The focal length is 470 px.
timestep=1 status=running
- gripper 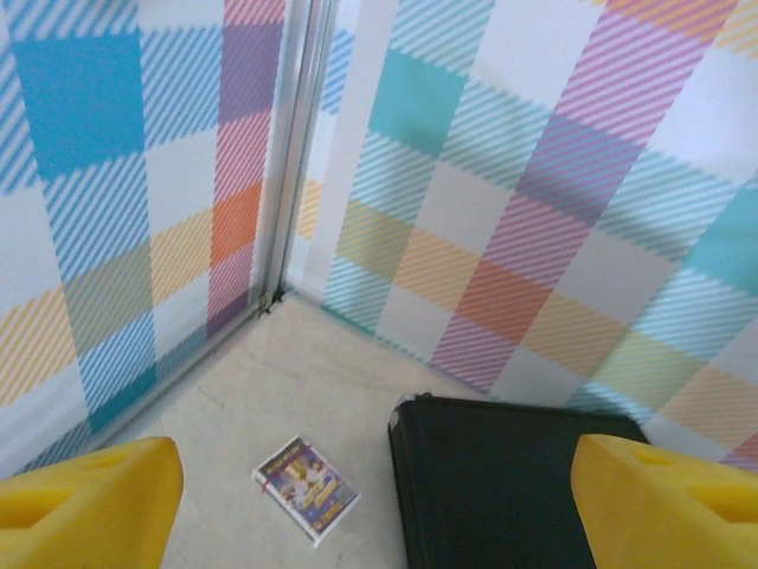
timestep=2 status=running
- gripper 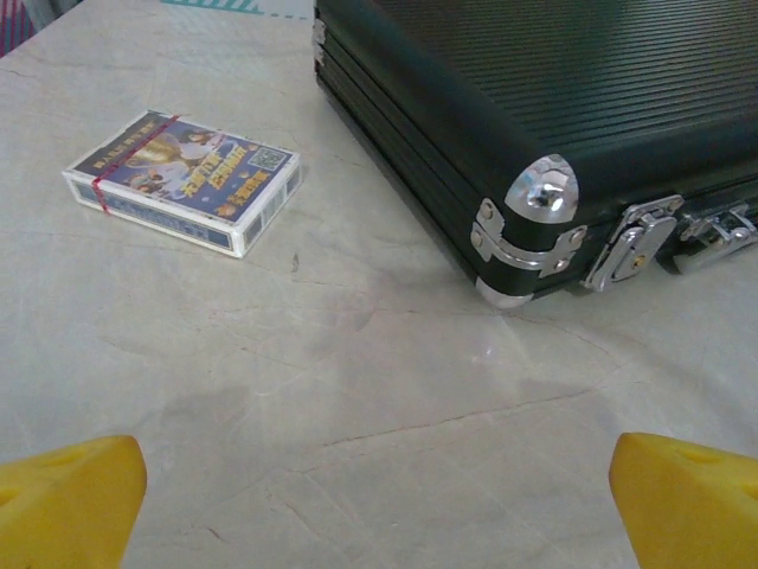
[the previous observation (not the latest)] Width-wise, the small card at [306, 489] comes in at 0.06 m.
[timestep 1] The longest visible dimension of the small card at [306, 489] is 0.09 m.
